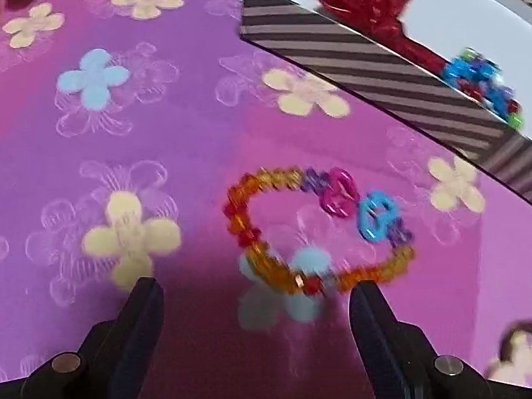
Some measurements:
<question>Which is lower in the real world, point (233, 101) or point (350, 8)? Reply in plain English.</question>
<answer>Point (233, 101) is lower.</answer>
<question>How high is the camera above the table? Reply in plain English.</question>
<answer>It's 14.6 centimetres up.</answer>
